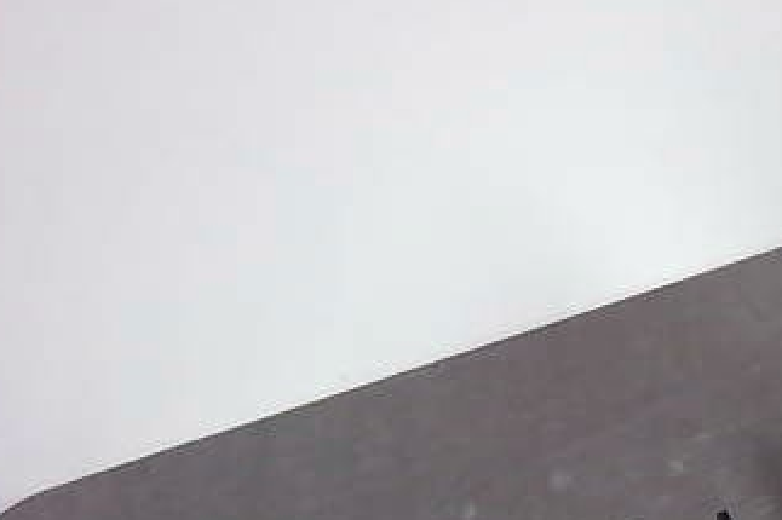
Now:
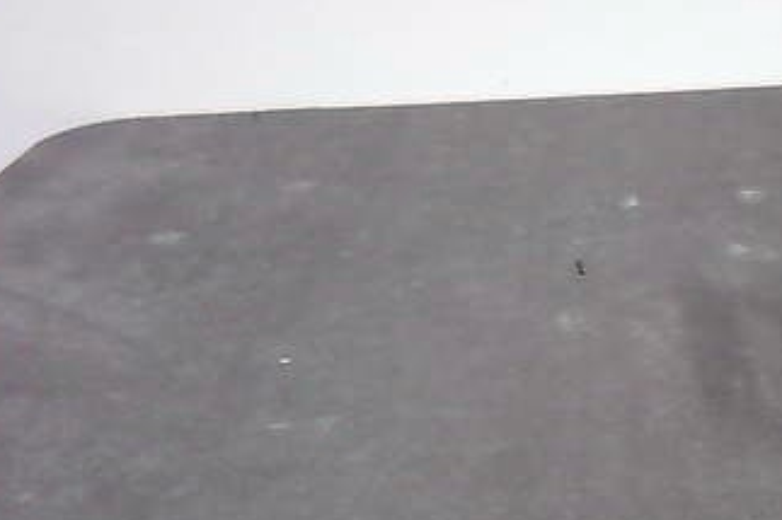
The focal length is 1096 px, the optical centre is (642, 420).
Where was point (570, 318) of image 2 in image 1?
out of view
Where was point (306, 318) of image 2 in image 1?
out of view
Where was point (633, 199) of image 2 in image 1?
[471, 508]
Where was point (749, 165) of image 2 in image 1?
[555, 440]
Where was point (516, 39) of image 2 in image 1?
[342, 343]
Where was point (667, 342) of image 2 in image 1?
out of view
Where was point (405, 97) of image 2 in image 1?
[263, 410]
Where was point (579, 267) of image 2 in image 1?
out of view
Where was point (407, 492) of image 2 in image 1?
out of view
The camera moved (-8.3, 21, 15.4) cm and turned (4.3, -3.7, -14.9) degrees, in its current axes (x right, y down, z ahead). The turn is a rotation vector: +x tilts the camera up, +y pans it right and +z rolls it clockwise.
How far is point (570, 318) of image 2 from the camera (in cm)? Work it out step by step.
Same point in image 1: out of view, so can't triangulate
Depth ≈ 47.9 cm
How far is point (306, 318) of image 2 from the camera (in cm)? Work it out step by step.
Same point in image 1: out of view, so can't triangulate
Depth ≈ 48.5 cm
